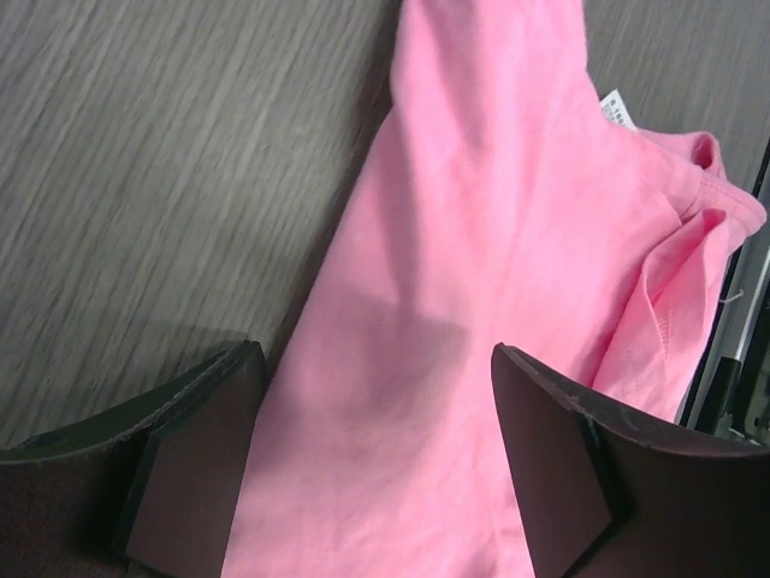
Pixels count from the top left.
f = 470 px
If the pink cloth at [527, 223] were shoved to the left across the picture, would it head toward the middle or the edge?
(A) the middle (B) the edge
(A) the middle
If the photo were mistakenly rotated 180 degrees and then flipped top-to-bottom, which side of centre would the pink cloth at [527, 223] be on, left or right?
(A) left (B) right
(A) left
